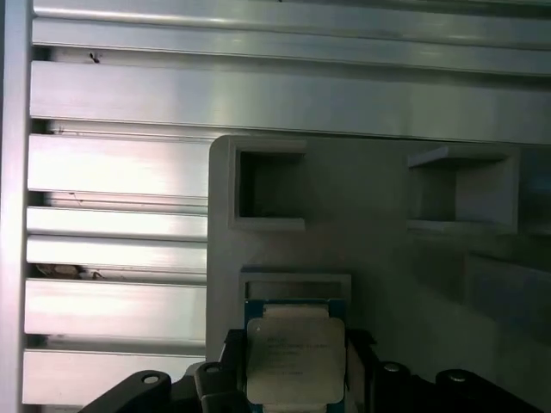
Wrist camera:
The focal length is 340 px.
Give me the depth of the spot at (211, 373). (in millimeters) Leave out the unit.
108
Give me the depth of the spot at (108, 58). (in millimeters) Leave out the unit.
187
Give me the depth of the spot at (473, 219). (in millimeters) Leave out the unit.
168
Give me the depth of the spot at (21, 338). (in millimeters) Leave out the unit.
187
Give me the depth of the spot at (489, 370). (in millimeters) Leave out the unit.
189
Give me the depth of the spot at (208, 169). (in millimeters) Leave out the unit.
184
